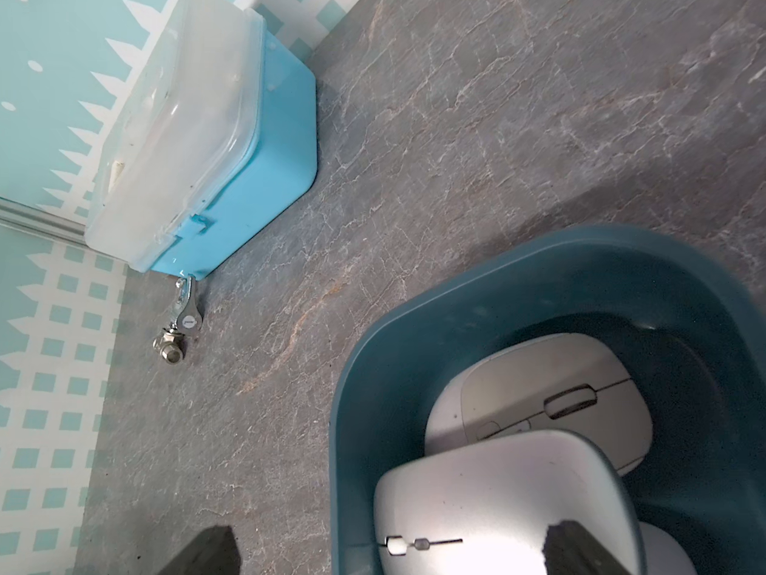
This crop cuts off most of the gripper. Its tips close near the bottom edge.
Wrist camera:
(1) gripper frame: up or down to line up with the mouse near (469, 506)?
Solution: down
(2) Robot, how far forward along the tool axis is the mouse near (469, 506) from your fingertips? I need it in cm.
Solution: 4.0 cm
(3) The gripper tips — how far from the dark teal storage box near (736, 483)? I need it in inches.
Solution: 5.0 in
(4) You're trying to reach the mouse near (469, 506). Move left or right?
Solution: right
